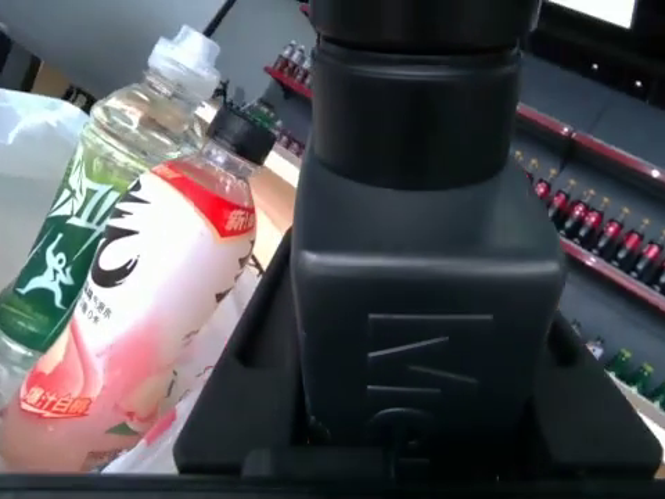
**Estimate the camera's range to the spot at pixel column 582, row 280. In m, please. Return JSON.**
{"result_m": 1.94}

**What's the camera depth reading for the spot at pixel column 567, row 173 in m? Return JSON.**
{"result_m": 2.07}

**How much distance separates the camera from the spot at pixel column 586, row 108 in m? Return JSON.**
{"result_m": 2.14}

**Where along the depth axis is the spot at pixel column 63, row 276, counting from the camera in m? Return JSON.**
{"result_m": 0.29}

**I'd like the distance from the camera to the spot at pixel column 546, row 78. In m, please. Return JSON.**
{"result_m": 2.29}

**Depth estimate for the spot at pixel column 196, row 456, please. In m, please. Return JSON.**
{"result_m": 0.07}

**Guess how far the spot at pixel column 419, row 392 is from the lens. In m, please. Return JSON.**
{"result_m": 0.07}

